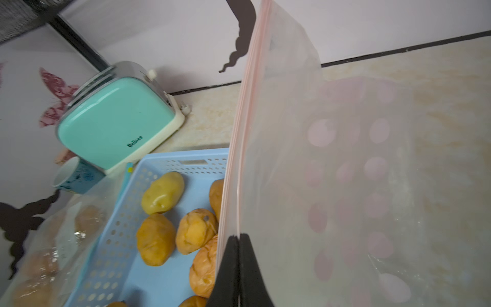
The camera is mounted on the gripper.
> With the camera turning leftward, would whatever is at the centre of the current view leave the shot later or earlier than the basket @ 118,278?
[A] later
[B] earlier
[B] earlier
> After flipping this image so left swaps with right, is the basket @ 118,278 on the right or left?
[A] right
[B] left
[A] right
